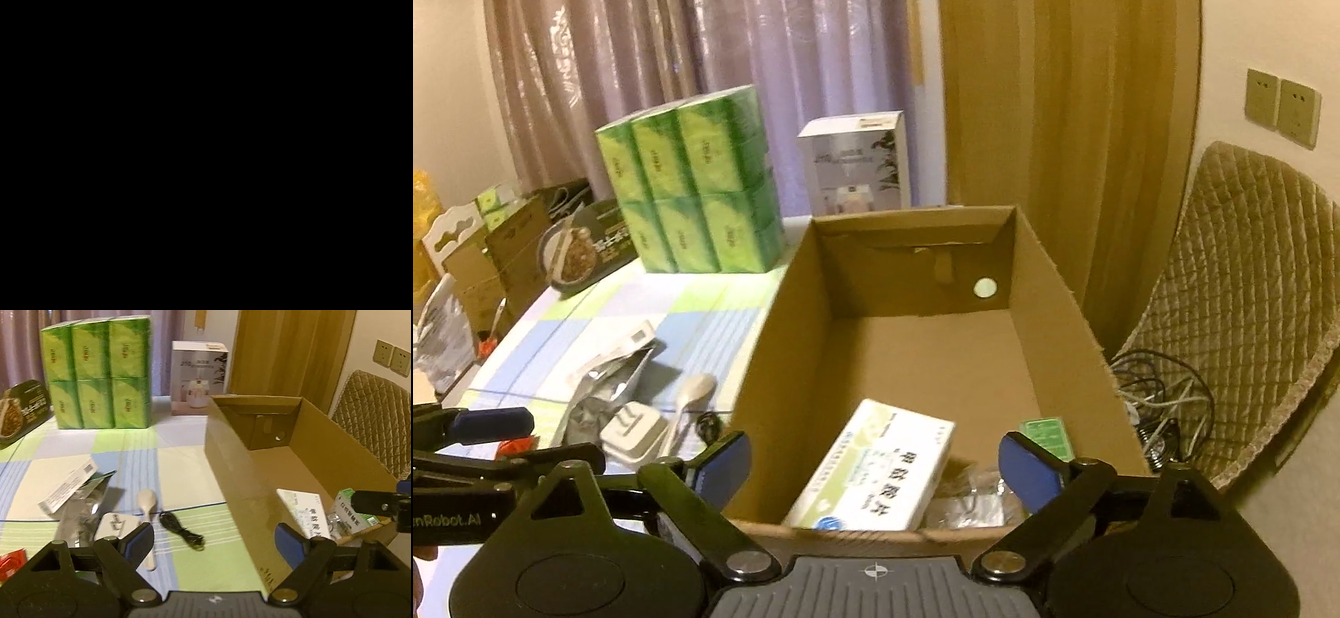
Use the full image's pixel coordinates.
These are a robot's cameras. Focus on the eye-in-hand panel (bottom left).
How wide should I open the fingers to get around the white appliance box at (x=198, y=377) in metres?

0.136 metres

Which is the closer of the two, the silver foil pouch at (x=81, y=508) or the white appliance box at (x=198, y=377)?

the silver foil pouch

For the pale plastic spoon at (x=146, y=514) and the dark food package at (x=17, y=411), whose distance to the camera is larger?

the dark food package

